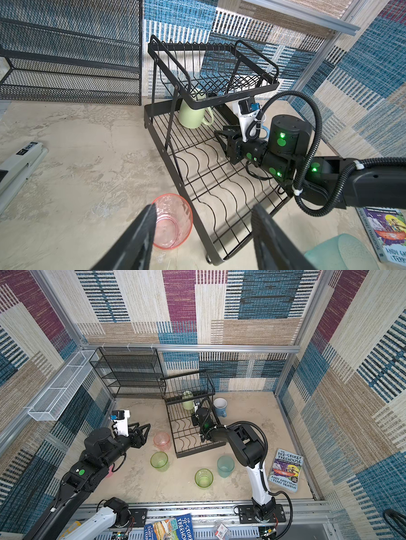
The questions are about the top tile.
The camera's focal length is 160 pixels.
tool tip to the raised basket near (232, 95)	24.1 centimeters
